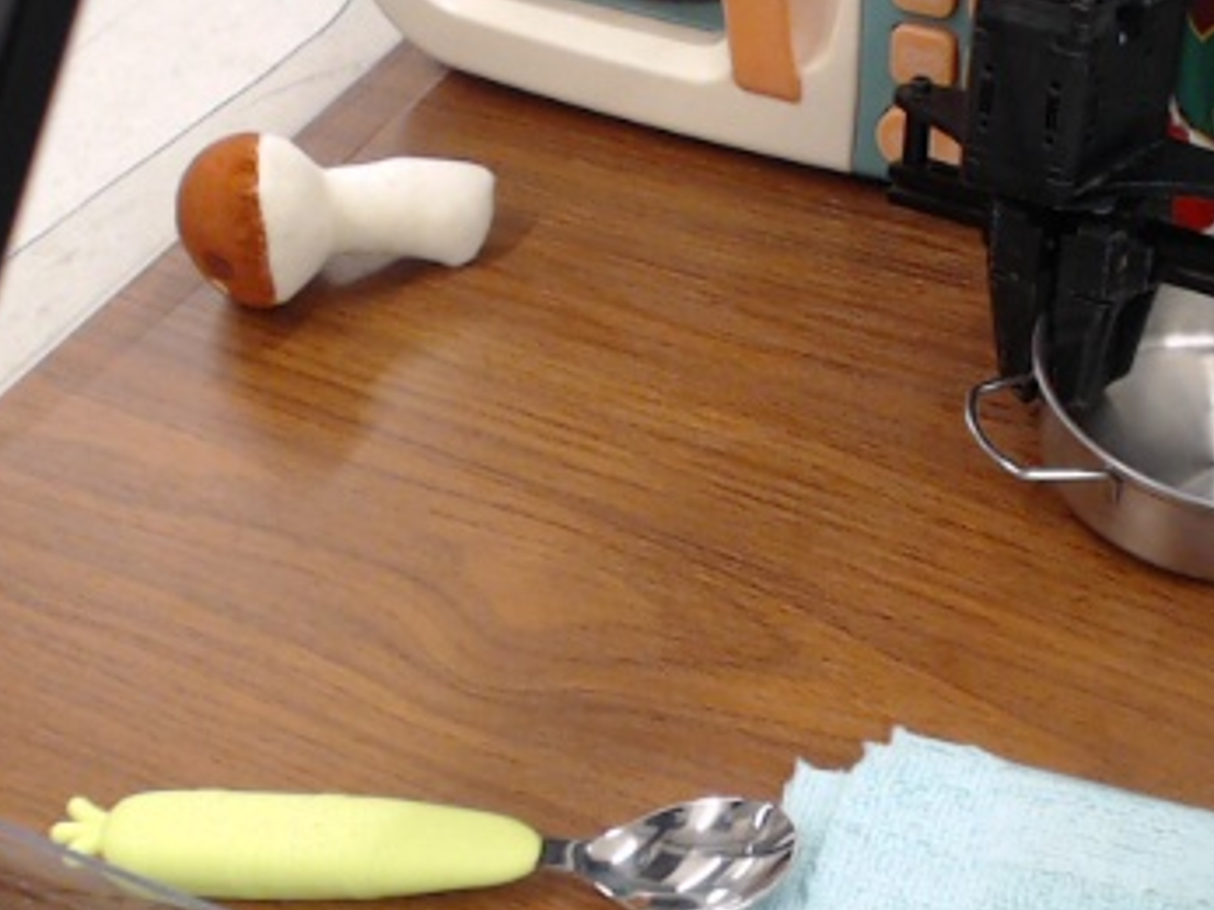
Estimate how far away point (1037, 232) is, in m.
0.50
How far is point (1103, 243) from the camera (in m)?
0.49
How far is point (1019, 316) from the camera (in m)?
0.51
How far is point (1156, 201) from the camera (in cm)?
48.8
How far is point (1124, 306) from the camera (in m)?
0.49
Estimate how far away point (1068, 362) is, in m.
0.51
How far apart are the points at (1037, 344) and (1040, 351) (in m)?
0.004
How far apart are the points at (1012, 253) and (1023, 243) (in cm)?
0.4
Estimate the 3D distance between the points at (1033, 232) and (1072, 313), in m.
0.02
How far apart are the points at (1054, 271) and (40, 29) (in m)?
0.36
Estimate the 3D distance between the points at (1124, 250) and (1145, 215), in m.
0.01
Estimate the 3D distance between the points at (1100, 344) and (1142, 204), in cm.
3.4
